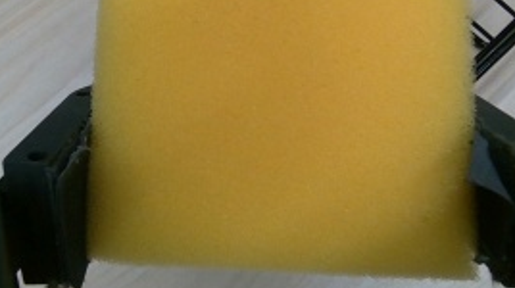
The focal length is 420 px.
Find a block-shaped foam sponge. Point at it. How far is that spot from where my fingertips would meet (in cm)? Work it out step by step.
Where the fingertips would meet: pixel (268, 114), depth ≈ 11.4 cm
Block-shaped foam sponge: pixel (277, 62), depth ≈ 7.5 cm
Ahead = object depth - fingertip depth = 7.5 - 11.4 = -3.9 cm
Right of the fingertips ≈ -0.2 cm
Down from the fingertips ≈ -1.2 cm
Total distance = √(ahead² + right² + down²) = √((-3.9)² + (-0.2)² + (-1.2)²) = 4.1 cm
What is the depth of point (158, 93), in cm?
7.6
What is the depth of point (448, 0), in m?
0.074
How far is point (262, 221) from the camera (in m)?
0.074
